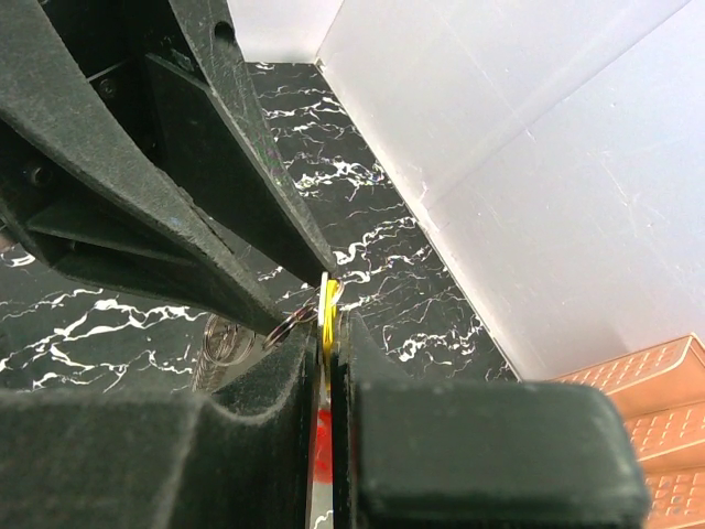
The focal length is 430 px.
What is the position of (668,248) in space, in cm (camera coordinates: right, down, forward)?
(41.2, -2.6, 56.1)

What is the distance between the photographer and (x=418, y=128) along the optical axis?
2.520 feet

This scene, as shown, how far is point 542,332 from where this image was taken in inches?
28.01

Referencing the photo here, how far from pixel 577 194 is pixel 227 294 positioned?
0.620 meters

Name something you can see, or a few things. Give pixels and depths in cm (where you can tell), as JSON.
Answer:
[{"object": "yellow key", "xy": [328, 300], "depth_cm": 12.8}, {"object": "red key", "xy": [322, 435]}]

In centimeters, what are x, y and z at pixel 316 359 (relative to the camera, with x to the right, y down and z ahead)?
(-1.0, 2.4, 11.3)

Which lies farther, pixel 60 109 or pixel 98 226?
pixel 98 226

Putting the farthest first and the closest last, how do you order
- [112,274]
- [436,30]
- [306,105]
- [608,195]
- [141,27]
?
1. [306,105]
2. [436,30]
3. [608,195]
4. [112,274]
5. [141,27]

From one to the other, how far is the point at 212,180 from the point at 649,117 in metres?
0.597

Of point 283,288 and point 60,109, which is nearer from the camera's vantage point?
point 60,109

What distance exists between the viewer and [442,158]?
75.2 centimetres

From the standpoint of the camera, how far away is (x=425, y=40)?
711mm

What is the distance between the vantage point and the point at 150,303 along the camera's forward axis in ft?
1.577

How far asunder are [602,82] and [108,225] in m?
0.634

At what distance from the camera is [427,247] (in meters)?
0.769

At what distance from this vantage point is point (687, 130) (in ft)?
1.692

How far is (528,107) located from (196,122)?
24.37 inches

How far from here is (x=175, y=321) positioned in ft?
1.593
